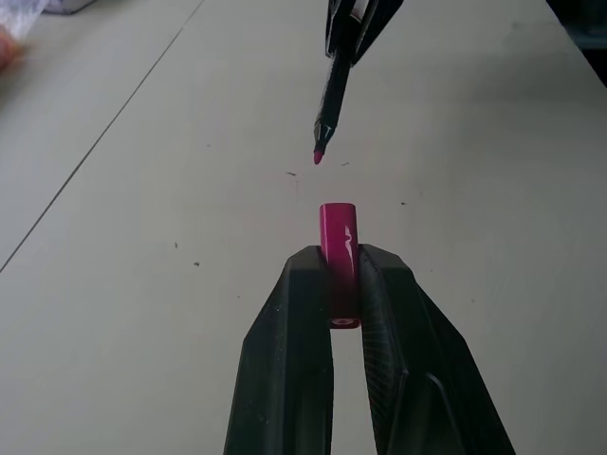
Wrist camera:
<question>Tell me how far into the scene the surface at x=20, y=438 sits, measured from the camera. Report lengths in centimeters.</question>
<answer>~15.7 cm</answer>
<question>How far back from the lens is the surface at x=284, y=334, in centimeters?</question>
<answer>~6.6 cm</answer>
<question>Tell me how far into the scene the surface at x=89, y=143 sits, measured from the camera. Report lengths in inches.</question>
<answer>~11.0 in</answer>
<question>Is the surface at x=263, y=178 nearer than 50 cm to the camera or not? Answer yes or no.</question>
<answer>yes</answer>
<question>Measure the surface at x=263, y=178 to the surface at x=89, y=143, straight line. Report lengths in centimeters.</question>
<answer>~14.5 cm</answer>
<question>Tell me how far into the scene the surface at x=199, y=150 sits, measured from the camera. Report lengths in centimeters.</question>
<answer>~26.0 cm</answer>
